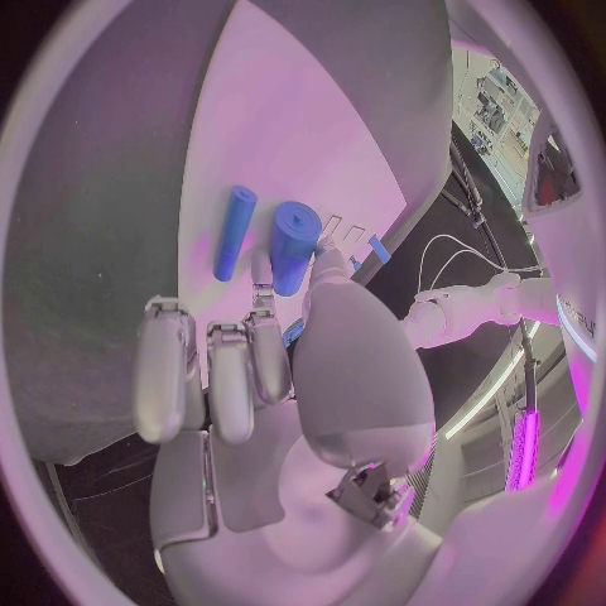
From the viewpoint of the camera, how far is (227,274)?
0.342 ft

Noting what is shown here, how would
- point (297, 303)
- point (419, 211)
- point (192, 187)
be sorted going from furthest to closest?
point (419, 211) → point (297, 303) → point (192, 187)

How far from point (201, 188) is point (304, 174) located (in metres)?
0.067

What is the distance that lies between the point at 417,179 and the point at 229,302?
357 millimetres

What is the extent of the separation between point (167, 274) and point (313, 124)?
115 mm

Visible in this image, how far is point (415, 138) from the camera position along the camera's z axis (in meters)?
0.146

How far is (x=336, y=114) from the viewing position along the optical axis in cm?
7.9

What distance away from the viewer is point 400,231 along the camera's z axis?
464 millimetres

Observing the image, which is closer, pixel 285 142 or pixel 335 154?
pixel 285 142

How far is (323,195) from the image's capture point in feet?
0.428

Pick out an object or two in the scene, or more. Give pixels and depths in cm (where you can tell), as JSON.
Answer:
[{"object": "board", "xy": [316, 114], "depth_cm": 7.4}, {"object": "blue cylinder", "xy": [292, 246]}, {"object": "slimmer blue rod", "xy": [232, 230], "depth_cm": 8.5}]

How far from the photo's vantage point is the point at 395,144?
5.35 inches

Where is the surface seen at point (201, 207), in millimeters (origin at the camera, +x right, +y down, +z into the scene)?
(-49, -39, 76)

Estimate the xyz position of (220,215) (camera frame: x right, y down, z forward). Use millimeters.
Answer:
(-43, -40, 87)

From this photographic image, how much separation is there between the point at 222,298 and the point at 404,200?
13.46 inches

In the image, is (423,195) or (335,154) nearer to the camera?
(335,154)

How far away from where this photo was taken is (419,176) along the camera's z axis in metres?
0.240

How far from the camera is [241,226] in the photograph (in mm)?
84
